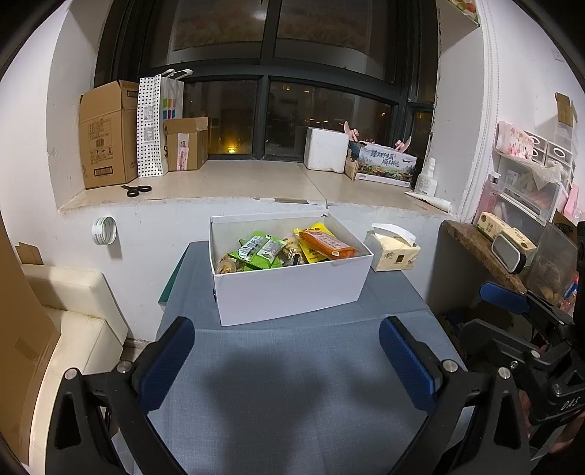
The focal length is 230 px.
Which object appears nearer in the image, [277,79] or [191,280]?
[191,280]

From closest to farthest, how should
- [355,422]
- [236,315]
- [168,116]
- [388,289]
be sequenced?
[355,422], [236,315], [388,289], [168,116]

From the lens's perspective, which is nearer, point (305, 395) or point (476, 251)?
point (305, 395)

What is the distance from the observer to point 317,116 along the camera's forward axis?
943 millimetres

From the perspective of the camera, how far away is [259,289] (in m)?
0.349

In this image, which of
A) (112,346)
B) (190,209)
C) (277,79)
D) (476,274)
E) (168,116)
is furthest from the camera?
(476,274)

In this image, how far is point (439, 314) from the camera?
3.356ft

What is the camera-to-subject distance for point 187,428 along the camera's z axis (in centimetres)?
21.1

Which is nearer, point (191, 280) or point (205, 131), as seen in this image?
point (191, 280)

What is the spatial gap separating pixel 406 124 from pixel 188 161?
3.516ft

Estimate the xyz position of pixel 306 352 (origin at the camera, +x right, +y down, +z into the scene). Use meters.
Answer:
(0.030, 0.164, 0.348)

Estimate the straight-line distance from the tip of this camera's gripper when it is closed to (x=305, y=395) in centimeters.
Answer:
23.1

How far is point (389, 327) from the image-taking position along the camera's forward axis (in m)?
0.099

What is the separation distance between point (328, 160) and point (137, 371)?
95.8cm

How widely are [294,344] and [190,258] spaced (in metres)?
0.339

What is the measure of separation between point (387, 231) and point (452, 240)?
456 mm

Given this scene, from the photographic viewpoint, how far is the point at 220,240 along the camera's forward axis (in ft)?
1.653

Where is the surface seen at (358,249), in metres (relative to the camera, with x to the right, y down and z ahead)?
(0.141, -0.007, 0.439)

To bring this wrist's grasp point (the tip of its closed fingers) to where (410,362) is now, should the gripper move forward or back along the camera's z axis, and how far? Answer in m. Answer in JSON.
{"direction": "back", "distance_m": 0.055}

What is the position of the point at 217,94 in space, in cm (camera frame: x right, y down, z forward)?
(-33.0, -74.0, 82.2)

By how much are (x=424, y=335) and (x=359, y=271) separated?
0.204 meters

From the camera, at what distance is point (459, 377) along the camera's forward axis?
56 mm

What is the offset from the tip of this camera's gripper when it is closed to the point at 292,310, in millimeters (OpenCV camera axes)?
(7, 72, 276)

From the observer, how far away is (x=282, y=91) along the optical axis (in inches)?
33.76

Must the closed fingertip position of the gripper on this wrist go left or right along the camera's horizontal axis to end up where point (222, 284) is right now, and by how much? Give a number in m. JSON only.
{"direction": "left", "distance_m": 0.097}

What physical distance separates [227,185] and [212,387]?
0.542m

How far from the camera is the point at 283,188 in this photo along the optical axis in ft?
2.144
